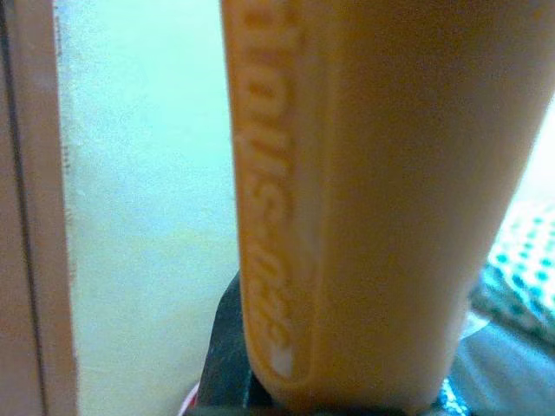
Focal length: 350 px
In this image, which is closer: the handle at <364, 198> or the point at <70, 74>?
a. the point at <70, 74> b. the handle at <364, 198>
b
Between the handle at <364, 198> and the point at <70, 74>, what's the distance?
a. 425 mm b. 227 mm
a
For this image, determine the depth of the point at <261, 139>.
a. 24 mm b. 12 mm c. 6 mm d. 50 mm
d
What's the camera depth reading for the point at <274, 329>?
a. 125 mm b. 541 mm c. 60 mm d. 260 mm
c
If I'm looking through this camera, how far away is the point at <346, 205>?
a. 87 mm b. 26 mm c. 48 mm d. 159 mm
c
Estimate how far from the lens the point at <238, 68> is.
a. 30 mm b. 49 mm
b
